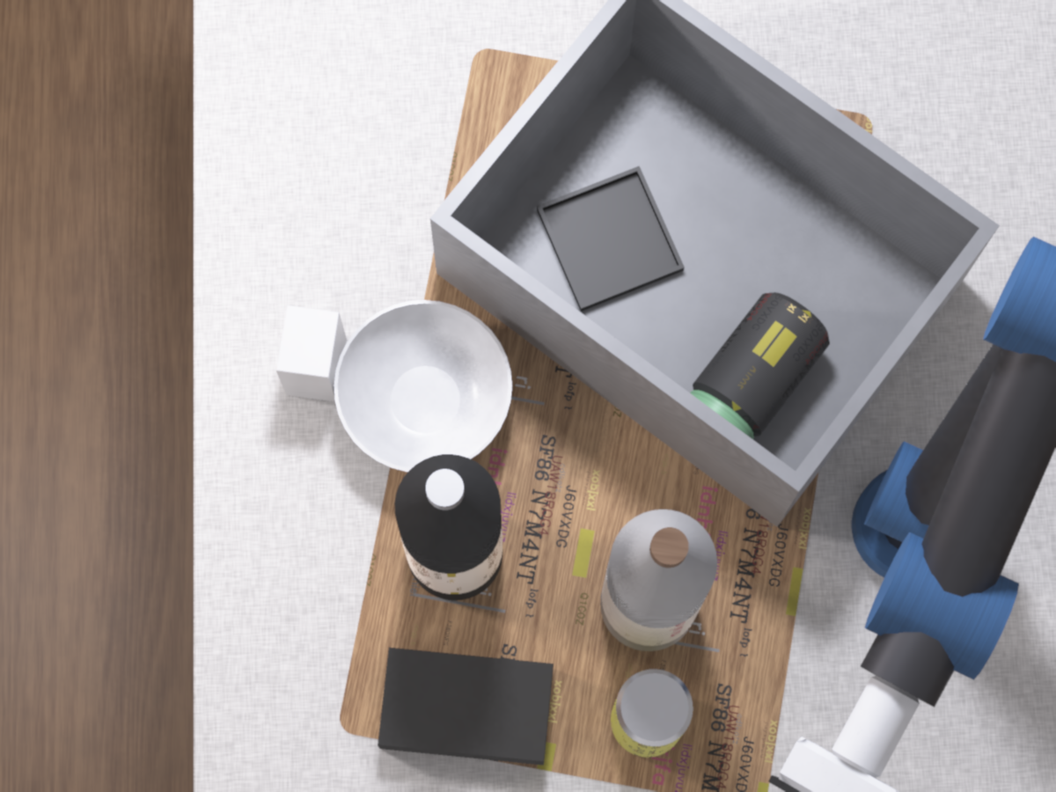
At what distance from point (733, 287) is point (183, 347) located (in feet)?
2.93

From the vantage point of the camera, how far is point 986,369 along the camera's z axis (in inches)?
68.64

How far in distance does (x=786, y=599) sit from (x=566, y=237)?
400mm

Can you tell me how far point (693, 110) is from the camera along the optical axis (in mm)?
2230

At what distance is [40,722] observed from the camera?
8.948ft

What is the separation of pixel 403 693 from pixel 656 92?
629mm

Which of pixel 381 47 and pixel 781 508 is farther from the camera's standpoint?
pixel 381 47

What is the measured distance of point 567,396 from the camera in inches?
85.28

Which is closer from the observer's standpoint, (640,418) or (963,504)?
(963,504)

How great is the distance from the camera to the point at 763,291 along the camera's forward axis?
7.177 feet

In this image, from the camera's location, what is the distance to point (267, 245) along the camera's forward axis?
220.0 centimetres

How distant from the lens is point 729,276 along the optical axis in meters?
2.19

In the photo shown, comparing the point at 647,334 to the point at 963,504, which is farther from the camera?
the point at 647,334

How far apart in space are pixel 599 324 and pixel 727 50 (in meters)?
0.29

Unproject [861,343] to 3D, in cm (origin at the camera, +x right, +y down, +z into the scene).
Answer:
(31.4, -4.9, 217.6)

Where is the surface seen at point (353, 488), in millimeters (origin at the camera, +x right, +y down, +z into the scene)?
(-162, 86, 2146)

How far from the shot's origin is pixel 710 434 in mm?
2009
